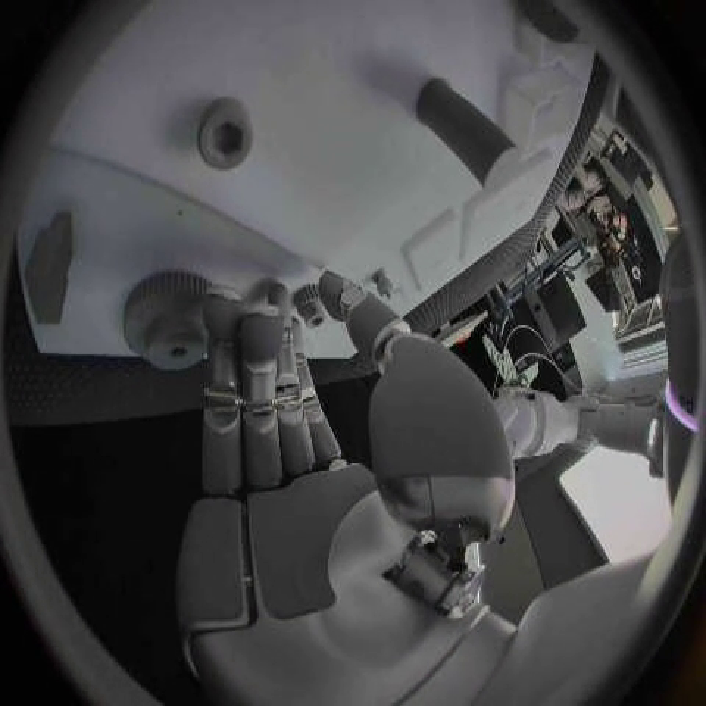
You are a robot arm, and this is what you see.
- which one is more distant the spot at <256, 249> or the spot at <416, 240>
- The spot at <416, 240>
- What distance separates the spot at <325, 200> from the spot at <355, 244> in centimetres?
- 4.6 centimetres
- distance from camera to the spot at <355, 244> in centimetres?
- 12.2 centimetres
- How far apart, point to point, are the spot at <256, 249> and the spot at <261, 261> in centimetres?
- 0.8 centimetres
